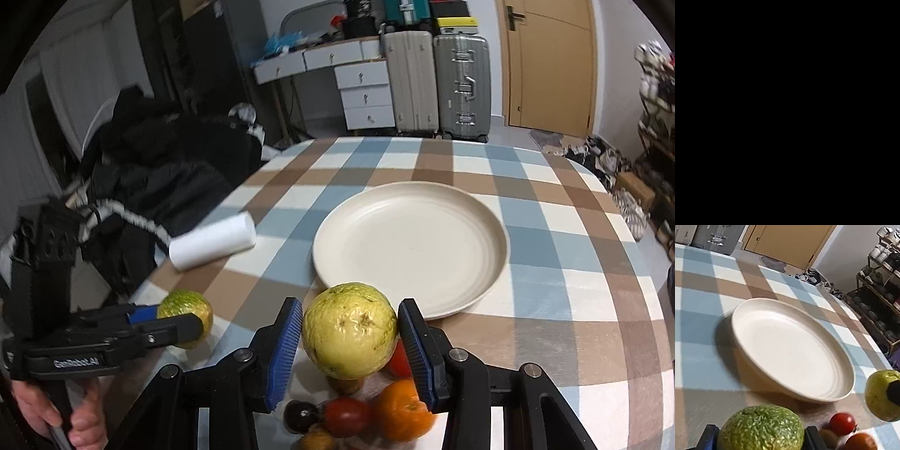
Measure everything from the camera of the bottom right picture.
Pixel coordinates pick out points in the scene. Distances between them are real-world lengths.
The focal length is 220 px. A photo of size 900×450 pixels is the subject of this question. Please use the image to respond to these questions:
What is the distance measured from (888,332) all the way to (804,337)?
1400 millimetres

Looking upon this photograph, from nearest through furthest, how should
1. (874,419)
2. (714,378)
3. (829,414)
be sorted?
(714,378) < (829,414) < (874,419)

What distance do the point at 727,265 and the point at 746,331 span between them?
0.774 feet

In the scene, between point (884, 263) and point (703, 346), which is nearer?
point (703, 346)

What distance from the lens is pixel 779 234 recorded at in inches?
86.64

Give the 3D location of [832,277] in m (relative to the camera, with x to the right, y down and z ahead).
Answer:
(0.524, -0.697, 2.403)

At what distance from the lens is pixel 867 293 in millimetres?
1856

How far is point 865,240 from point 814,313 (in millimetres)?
2026

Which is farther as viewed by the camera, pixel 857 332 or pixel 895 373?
pixel 857 332

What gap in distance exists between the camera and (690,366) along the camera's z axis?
0.677 feet

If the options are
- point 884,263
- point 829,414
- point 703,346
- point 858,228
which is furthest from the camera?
point 858,228

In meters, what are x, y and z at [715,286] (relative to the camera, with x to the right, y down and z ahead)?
(-0.121, -0.092, 0.358)

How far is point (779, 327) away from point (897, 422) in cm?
27.1

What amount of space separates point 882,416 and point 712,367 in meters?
0.173

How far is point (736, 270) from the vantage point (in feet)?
1.501

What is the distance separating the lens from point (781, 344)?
0.313m

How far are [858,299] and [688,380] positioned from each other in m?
1.783

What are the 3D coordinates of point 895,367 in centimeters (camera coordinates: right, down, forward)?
(54.5, 12.8, 99.6)

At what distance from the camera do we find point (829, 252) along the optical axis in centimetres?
247.7

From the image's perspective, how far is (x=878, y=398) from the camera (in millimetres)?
161

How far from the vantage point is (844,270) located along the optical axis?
227.3 centimetres

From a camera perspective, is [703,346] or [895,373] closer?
[895,373]

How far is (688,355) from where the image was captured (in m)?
0.214
